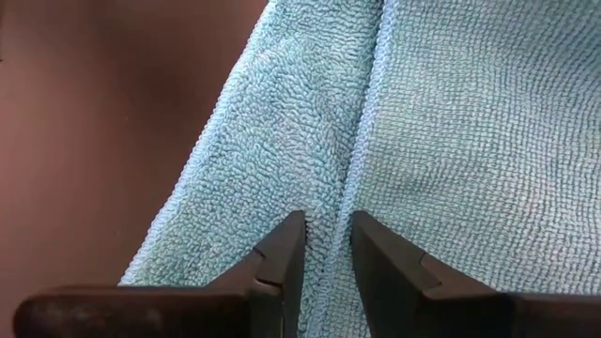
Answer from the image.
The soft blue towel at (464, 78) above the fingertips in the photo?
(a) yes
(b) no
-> (a) yes
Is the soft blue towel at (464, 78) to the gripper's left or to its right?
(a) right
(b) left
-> (a) right
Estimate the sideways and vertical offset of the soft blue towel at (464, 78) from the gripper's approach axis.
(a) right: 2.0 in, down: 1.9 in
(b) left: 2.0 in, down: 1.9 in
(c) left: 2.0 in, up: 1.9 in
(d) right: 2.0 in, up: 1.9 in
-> (d) right: 2.0 in, up: 1.9 in
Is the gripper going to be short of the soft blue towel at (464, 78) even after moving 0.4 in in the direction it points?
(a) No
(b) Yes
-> (b) Yes
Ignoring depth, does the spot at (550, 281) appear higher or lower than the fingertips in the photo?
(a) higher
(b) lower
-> (b) lower
